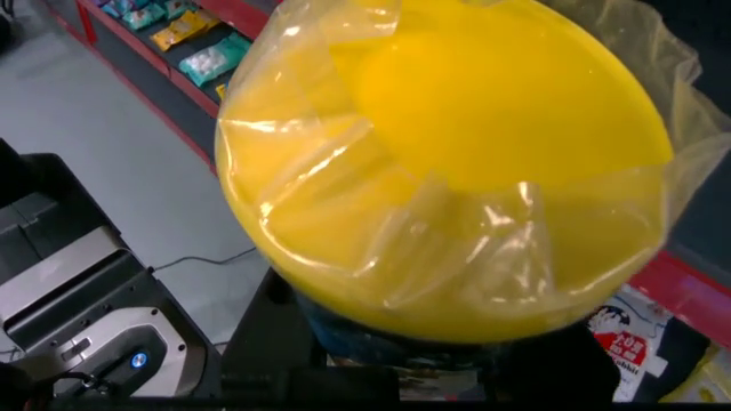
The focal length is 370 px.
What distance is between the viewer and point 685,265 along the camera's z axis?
28.2 cm

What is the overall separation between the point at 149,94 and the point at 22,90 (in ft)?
2.44

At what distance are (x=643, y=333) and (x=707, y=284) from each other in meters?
0.41

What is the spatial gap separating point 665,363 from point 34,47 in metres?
2.80

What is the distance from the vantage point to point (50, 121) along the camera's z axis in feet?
5.65

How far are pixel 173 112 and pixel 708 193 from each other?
1.67 m

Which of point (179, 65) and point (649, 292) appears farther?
point (179, 65)

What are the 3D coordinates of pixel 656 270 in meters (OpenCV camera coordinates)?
(0.226, 0.048, 0.294)

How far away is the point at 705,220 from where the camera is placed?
30.0 cm

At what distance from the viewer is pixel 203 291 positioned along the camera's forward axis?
1289 millimetres

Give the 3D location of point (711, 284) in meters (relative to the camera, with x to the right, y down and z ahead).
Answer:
(0.251, 0.056, 0.276)

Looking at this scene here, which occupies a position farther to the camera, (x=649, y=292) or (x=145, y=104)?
(x=145, y=104)

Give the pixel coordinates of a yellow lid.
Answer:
(446, 171)

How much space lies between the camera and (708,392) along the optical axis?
1.908ft

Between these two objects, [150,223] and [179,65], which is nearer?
[179,65]

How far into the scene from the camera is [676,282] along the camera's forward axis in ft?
0.94

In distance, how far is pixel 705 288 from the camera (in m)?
0.28

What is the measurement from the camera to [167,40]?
115.7 cm
